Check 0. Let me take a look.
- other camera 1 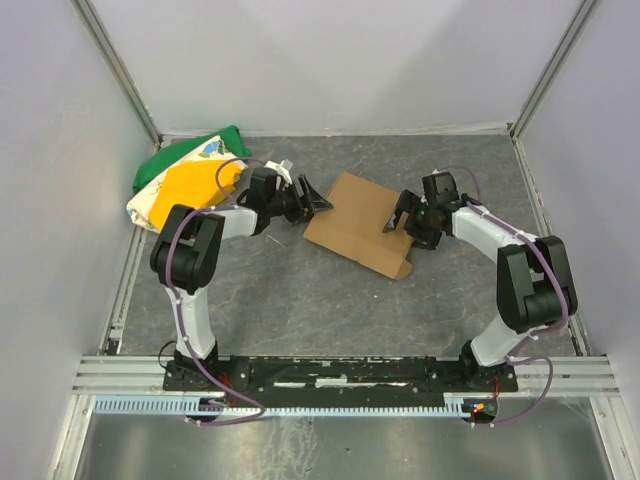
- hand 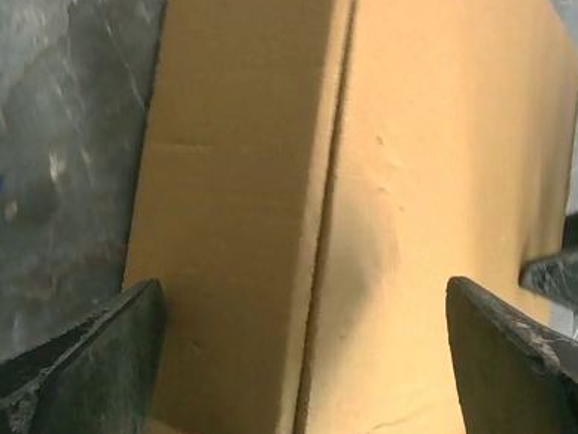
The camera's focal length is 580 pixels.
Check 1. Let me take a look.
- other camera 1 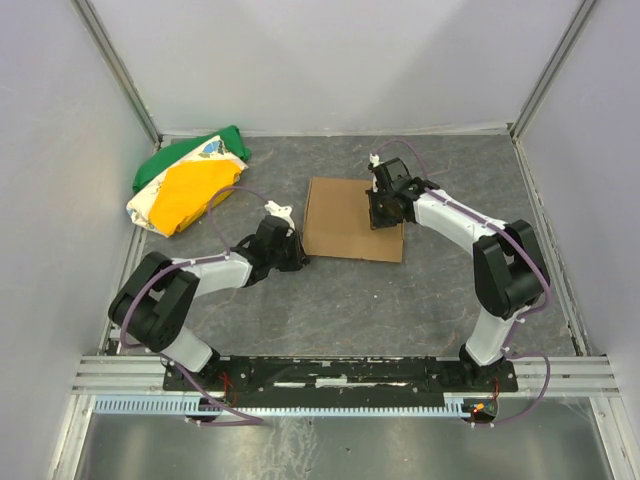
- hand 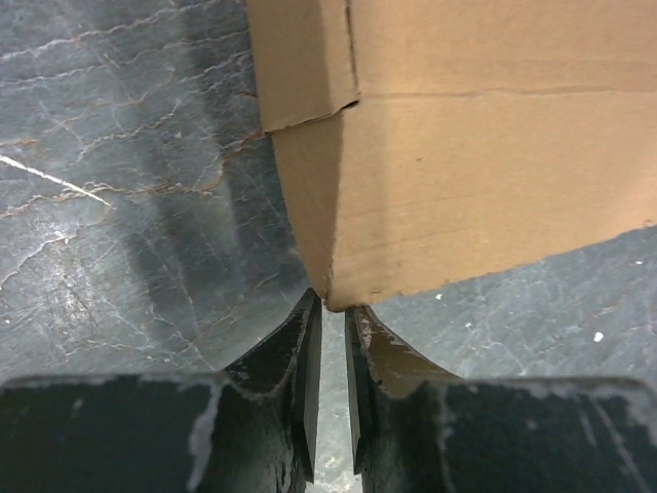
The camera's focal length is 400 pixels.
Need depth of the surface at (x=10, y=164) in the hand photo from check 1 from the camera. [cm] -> Measured from the camera, the surface at (x=10, y=164) in the hand photo from check 1 is 11.2cm away.
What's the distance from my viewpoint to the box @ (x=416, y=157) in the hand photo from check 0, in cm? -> The box @ (x=416, y=157) in the hand photo from check 0 appears at a camera distance of 16.8cm.
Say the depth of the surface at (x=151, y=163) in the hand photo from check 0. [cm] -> From where the picture was taken, the surface at (x=151, y=163) in the hand photo from check 0 is about 16.1cm away.
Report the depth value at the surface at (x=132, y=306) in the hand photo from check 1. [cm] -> The surface at (x=132, y=306) in the hand photo from check 1 lies at roughly 13.2cm from the camera.
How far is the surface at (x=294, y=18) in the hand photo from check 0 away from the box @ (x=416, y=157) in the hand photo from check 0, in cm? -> The direct distance between the surface at (x=294, y=18) in the hand photo from check 0 and the box @ (x=416, y=157) in the hand photo from check 0 works out to 5.6cm.
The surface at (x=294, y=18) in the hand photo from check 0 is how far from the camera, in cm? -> The estimated depth of the surface at (x=294, y=18) in the hand photo from check 0 from the camera is 13.7cm.
